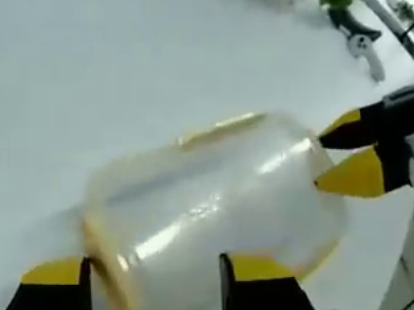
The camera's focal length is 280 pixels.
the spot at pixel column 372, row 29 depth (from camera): 640mm
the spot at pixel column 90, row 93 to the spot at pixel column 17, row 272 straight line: 162mm
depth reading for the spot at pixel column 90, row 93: 227mm
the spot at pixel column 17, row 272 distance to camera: 140mm
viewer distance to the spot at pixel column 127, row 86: 249mm
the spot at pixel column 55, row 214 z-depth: 171mm
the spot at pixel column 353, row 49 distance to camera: 608mm
